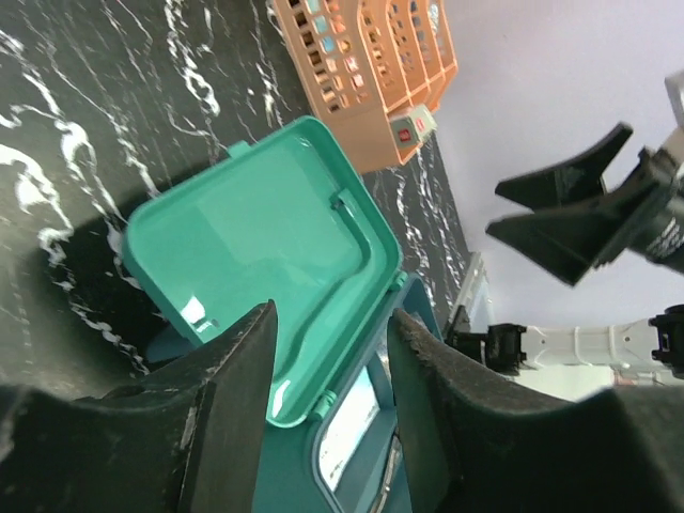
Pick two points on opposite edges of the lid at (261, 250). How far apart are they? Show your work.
Actual span ~ 16.0 cm
Edges: (208, 169), (339, 368)
Span in pixels = sqrt((339 - 208)**2 + (368 - 169)**2) = 238 px
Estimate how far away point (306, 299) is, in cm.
32.0
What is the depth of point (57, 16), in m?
0.275
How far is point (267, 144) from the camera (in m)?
0.320
